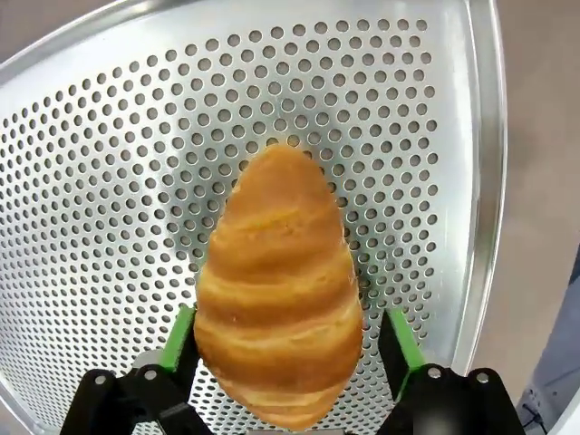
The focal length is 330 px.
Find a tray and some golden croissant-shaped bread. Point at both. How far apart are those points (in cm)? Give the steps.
Tray: at (138, 111), depth ≈ 11.6 cm
Golden croissant-shaped bread: at (278, 326), depth ≈ 10.4 cm
Difference in the image plane ≈ 9.7 cm
Depth difference = 11.6 − 10.4 = 1.2 cm
Distance = √(difference in the image plane² + depth difference²) = √(9.7² + 1.2²) = 9.8 cm
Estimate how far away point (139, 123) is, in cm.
11.8
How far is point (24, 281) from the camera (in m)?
0.148
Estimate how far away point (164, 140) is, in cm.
12.2
